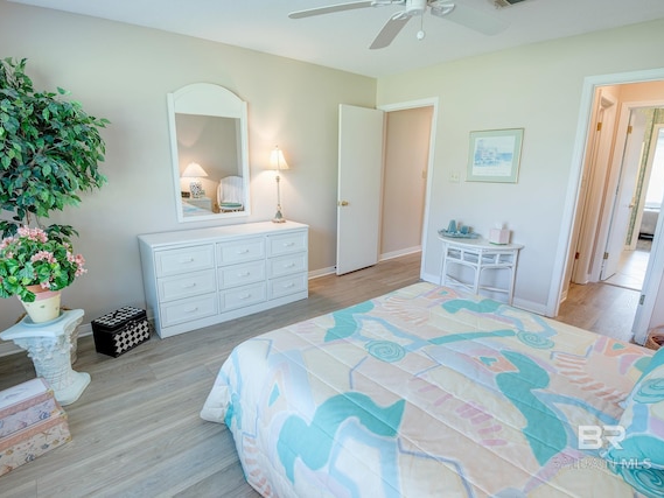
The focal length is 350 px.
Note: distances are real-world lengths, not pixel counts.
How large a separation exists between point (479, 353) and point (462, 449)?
59cm

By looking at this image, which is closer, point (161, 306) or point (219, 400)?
point (219, 400)

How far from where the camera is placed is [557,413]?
1230 millimetres

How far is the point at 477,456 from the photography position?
1045 mm

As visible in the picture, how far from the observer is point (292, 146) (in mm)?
3886

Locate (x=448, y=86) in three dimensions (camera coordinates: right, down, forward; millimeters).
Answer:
(1237, -1734, 3818)

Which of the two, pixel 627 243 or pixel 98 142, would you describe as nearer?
pixel 98 142

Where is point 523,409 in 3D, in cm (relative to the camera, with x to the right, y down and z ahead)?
(66, 55, 125)

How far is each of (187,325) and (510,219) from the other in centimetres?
319

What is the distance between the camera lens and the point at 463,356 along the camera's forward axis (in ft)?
5.12

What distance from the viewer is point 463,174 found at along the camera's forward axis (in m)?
3.84

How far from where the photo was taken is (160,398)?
84.1 inches

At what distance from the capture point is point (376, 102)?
460cm

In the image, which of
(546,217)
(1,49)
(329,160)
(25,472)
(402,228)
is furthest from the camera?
(402,228)

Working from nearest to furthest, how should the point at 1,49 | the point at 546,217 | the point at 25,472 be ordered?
the point at 25,472 < the point at 1,49 < the point at 546,217

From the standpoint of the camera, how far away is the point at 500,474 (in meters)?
0.99

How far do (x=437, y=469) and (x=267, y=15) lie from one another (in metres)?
2.90

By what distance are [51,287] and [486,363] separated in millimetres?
2259

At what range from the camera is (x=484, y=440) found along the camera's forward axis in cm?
111

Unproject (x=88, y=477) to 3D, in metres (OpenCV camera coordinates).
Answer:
(-1.14, 1.07, 1.59)

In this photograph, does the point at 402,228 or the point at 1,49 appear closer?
the point at 1,49

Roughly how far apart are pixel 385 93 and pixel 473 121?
1273 mm

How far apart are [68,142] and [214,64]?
1543mm
